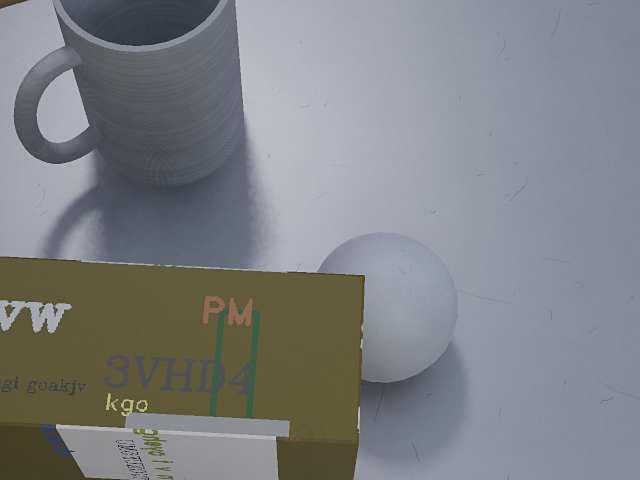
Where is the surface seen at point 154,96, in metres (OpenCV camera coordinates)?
(-0.072, -0.063, 0.521)

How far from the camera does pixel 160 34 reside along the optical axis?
60.5 cm

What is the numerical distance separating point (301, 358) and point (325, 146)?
0.916ft

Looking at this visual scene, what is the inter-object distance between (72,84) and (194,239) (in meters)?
0.112

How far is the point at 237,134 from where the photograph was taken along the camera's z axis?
0.596m

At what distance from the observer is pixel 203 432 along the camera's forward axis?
328mm

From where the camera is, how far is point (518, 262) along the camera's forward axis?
577 millimetres

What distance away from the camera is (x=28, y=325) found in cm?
34.1

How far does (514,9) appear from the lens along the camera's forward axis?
0.645 m

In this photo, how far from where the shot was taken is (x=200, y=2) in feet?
1.878

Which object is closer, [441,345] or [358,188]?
[441,345]

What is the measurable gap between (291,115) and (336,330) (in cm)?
28.6

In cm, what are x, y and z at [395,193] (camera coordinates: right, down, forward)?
(3.8, -2.3, 59.3)

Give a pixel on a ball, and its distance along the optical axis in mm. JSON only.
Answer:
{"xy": [398, 303], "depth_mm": 496}

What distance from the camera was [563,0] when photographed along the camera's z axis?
2.127 ft

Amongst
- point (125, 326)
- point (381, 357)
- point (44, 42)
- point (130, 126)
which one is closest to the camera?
point (125, 326)

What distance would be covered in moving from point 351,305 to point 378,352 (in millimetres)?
159

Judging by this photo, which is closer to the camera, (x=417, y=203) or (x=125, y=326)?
(x=125, y=326)
